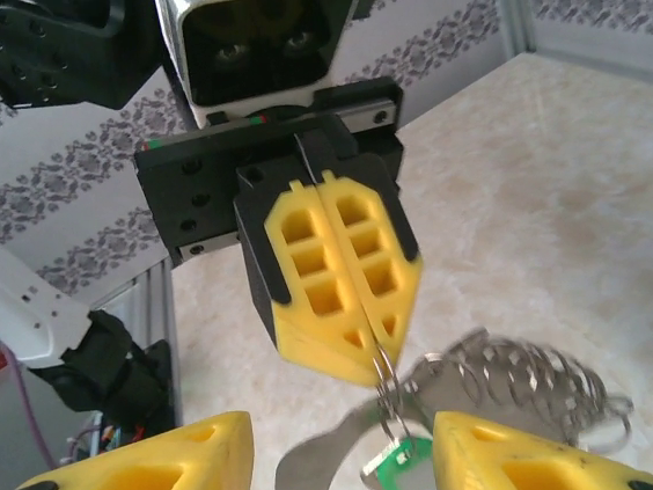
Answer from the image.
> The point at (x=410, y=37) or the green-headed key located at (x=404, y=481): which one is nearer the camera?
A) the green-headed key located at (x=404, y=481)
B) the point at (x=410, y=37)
A
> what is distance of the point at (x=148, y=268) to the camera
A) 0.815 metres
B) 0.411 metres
A
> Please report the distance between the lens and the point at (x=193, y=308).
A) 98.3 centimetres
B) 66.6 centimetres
B
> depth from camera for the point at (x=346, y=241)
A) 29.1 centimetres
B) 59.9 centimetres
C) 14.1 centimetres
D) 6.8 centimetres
C
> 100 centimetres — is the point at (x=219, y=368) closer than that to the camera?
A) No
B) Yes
B
